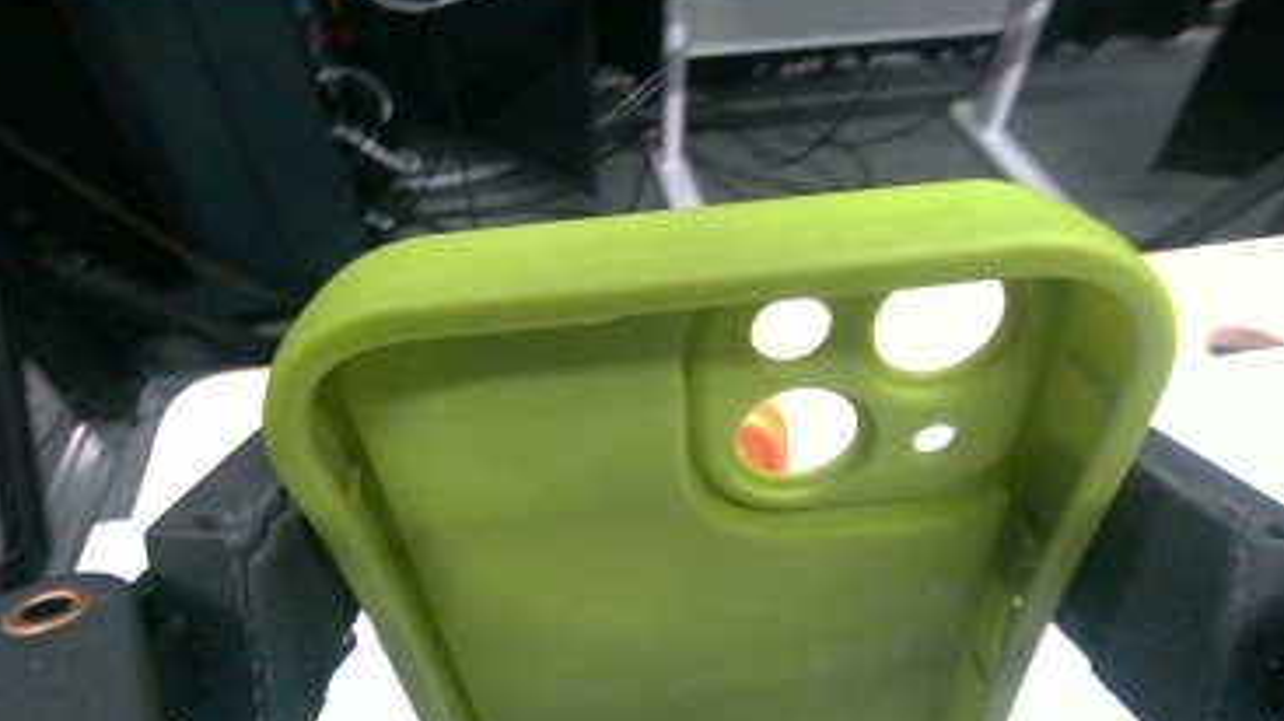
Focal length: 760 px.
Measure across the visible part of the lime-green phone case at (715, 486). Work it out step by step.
Physical size ≈ 7.6 cm
Edges: (285, 486), (1121, 486)
Size in the image = 1121 - 285 = 836 px
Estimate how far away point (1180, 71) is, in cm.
192.7
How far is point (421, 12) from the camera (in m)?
1.241
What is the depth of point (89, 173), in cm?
110.3
